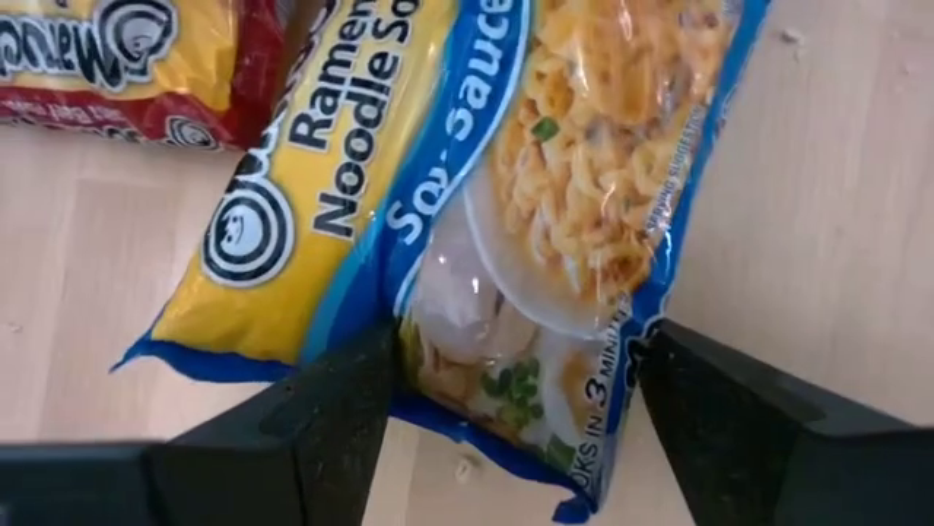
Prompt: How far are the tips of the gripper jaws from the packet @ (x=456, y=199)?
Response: 4 cm

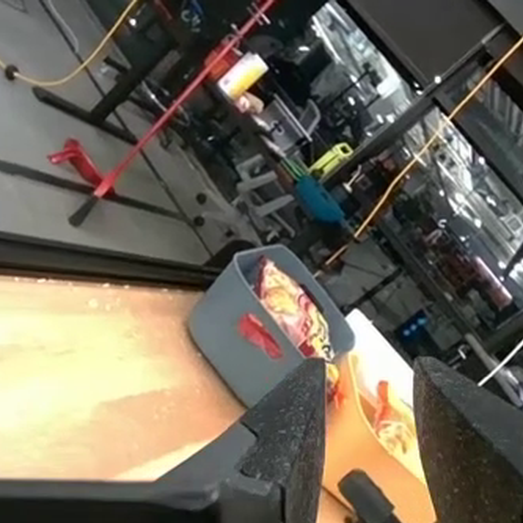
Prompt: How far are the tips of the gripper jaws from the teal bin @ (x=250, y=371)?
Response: 36 cm

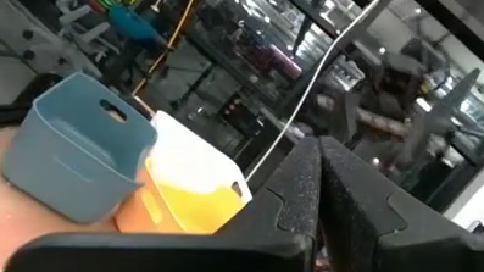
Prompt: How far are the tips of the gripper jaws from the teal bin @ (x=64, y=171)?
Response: 38 cm

